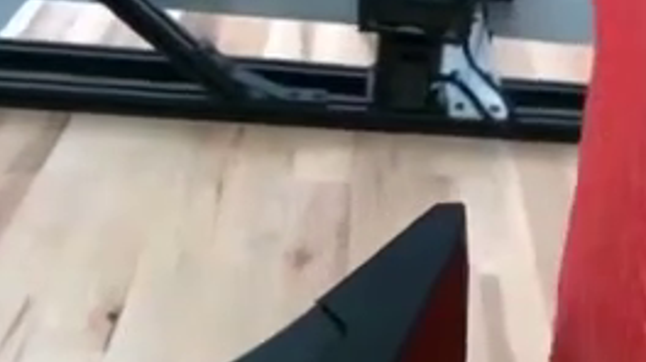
Which one's further back, the surface at 319,6 or the surface at 346,172? the surface at 319,6
How far does the surface at 559,81 lie from the point of view of this shot? Roughly is fine. 725 mm
Compute the depth of the surface at 475,275 in camera coordinates. Roughly is fine. 542 mm
